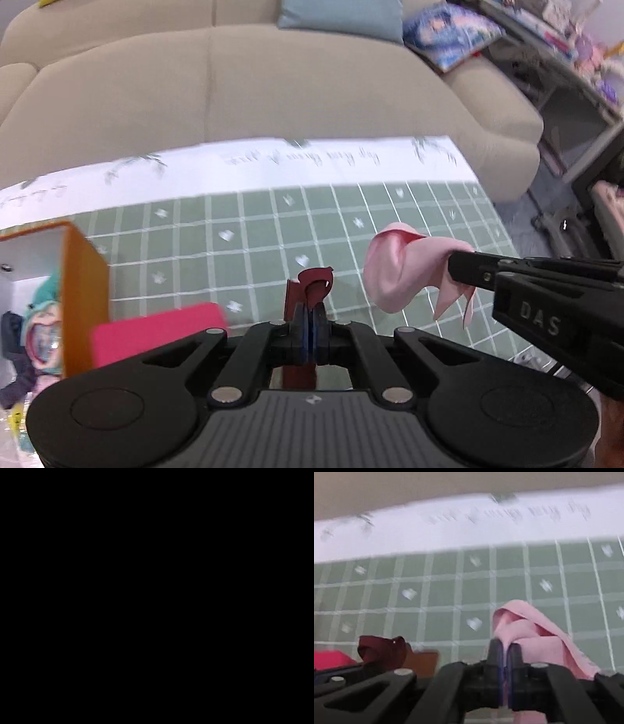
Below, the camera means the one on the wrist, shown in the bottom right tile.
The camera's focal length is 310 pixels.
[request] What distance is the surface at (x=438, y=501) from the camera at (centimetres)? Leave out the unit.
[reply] 54.2
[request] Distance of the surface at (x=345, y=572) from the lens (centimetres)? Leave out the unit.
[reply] 49.1
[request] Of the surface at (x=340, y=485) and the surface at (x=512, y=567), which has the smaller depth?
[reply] surface at (x=512, y=567)
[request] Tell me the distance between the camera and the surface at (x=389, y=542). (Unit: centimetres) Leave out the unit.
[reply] 50.3
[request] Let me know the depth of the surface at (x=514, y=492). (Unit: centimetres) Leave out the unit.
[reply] 51.5
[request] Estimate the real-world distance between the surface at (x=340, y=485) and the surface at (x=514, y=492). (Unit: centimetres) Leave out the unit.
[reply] 39.0
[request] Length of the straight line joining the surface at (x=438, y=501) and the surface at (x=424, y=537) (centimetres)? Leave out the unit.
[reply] 9.2
